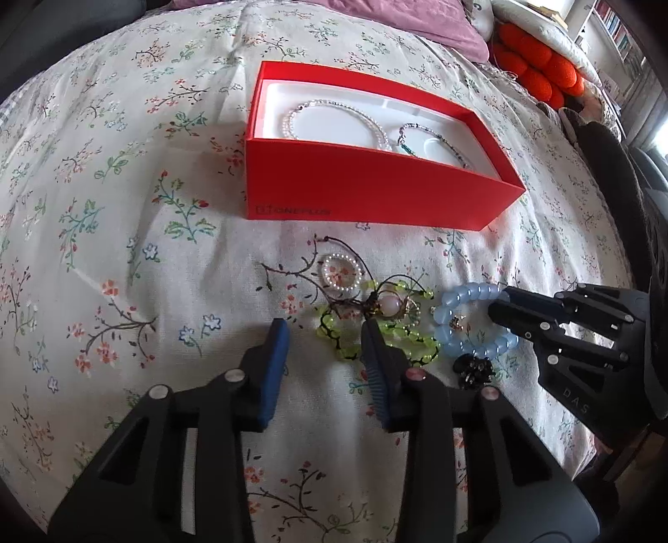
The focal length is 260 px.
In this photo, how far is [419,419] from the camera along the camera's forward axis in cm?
5.8

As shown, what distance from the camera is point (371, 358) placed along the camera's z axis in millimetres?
95

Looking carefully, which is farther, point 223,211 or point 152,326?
point 223,211

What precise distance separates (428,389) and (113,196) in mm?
190

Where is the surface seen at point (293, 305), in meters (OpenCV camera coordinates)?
(-0.014, 0.021, 0.123)

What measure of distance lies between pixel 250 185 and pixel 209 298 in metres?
0.057

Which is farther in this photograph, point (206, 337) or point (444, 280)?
point (444, 280)

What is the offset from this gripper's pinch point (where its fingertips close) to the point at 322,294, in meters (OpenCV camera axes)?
(0.000, -0.019, -0.001)

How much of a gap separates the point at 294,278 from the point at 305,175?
0.051 m

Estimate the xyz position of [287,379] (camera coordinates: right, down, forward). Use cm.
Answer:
(-1.6, 5.3, 10.8)

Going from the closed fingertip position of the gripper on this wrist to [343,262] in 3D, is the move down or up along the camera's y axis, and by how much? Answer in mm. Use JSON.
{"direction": "up", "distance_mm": 35}

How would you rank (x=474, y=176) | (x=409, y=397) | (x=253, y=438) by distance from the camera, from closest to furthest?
(x=409, y=397) → (x=253, y=438) → (x=474, y=176)

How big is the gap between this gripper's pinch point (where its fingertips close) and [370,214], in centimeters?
7.1

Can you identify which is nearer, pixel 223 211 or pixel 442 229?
pixel 223 211

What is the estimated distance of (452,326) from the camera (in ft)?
0.457

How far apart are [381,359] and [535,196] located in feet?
1.022

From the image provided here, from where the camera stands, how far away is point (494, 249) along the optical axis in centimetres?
17.0

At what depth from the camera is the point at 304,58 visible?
0.223 meters

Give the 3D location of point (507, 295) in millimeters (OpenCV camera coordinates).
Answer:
(131, 23, 147)

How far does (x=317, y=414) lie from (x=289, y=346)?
35 millimetres

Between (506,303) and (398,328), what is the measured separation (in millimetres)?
82

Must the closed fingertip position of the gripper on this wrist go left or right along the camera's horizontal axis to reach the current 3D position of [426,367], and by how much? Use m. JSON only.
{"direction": "right", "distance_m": 0.058}

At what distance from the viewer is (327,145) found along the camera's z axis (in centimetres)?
9.9

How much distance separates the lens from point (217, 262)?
0.400ft

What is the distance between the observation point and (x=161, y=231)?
117mm

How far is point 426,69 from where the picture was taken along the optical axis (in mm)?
281

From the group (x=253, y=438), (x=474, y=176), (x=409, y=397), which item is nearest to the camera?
(x=409, y=397)
